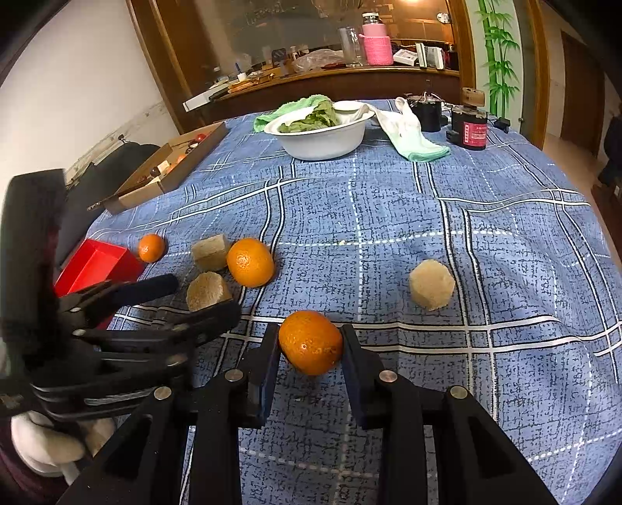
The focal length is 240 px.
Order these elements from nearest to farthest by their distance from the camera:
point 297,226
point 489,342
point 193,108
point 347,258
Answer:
point 489,342 < point 347,258 < point 297,226 < point 193,108

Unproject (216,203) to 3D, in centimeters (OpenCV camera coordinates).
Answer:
(-11.0, -7.8, 26.6)

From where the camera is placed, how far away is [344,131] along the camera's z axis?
24.4cm

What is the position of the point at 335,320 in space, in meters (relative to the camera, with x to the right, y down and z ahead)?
(0.017, 0.033, 0.147)

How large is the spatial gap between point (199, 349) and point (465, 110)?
0.414 metres

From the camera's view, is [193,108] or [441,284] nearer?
[441,284]

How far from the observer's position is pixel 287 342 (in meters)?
0.101

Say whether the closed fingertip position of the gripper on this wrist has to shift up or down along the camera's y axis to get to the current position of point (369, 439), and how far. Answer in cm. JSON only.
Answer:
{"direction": "down", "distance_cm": 5.1}

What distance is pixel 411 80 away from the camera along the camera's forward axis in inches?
18.53

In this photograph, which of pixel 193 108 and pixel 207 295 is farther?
pixel 193 108

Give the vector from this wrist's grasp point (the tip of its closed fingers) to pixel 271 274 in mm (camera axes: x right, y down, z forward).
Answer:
(-27, -32, 40)

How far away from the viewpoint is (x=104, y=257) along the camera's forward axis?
0.944ft

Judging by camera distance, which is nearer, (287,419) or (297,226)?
(287,419)

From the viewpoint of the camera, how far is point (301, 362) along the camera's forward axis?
0.097m

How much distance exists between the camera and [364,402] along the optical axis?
2.62 inches

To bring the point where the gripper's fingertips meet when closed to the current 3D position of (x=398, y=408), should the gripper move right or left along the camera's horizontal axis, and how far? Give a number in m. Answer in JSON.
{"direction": "right", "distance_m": 0.026}

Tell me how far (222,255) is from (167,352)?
0.111 meters

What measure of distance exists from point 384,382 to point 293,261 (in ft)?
0.415

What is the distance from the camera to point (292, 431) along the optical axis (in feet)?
0.348

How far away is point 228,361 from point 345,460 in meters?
0.096

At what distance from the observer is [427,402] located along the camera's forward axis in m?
0.063

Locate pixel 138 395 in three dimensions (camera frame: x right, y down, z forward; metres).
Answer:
(-0.073, 0.055, 0.072)

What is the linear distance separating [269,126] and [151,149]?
4.027ft

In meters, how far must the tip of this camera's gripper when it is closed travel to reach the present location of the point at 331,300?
0.034

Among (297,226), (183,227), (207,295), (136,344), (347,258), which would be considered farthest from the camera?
(183,227)

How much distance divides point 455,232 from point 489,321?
0.063m

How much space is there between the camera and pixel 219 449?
0.043 m
